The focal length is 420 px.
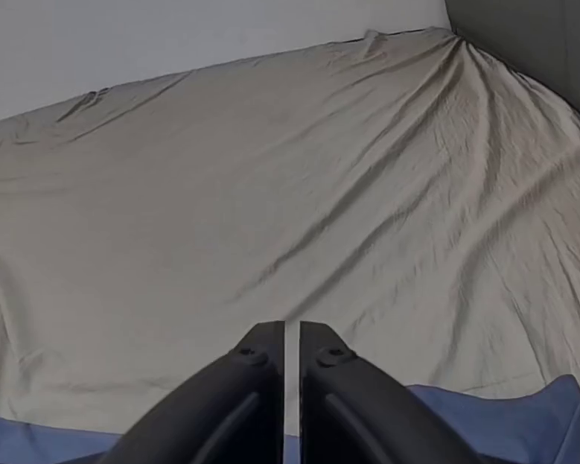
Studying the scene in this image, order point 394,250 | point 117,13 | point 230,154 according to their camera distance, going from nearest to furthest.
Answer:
point 394,250, point 230,154, point 117,13

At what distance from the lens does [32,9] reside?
1213 mm

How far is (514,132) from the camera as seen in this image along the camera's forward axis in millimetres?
641

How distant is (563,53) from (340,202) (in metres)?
0.476

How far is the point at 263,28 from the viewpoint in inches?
50.76

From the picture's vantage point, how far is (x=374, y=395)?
0.078 meters

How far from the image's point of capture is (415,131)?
714 mm

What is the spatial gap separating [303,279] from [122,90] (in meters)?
1.181

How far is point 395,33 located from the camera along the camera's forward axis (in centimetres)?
127.4

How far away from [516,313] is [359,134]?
46.2 cm

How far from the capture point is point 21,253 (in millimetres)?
657

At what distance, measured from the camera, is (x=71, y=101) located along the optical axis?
1.396 metres

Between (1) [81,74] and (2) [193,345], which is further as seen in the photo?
(1) [81,74]

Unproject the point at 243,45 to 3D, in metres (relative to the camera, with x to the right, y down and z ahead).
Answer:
(-0.159, -0.625, 1.327)

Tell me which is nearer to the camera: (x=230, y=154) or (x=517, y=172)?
(x=517, y=172)

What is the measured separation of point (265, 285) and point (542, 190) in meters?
0.389

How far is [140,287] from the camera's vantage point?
0.542m

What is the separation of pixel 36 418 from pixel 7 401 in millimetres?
60

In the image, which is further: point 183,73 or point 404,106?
point 183,73

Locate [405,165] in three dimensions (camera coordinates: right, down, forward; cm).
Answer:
(18.0, -10.0, 63.6)

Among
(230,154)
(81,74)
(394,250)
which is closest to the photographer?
(394,250)

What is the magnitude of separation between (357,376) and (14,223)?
2.889ft

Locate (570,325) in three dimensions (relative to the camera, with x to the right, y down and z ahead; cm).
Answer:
(27.2, 10.3, 35.5)
